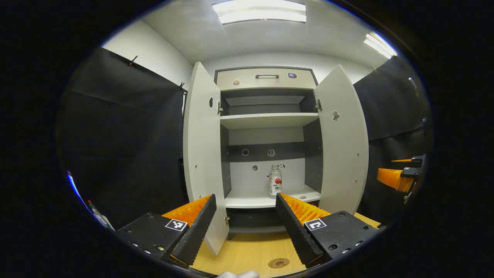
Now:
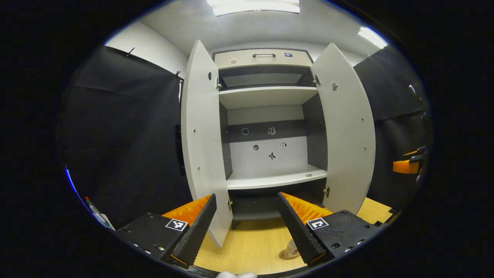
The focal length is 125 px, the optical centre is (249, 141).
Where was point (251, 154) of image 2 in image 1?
[250, 174]
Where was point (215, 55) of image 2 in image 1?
[218, 73]
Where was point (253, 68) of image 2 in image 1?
[255, 90]
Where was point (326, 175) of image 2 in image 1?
[319, 198]
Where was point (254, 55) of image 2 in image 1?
[257, 76]
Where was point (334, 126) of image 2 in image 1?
[331, 153]
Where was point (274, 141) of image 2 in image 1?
[273, 162]
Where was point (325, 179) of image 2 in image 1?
[318, 201]
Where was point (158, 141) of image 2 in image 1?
[160, 154]
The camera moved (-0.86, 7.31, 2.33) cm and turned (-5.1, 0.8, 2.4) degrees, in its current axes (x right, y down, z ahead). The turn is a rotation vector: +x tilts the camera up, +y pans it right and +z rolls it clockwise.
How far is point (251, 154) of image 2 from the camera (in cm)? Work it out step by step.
In image 1: (250, 174)
Lens distortion: too large to triangulate
Depth by eye ~ 72.5 cm
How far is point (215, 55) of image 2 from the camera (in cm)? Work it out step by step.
In image 1: (218, 73)
Lens distortion: too large to triangulate
Depth by eye ~ 45.7 cm
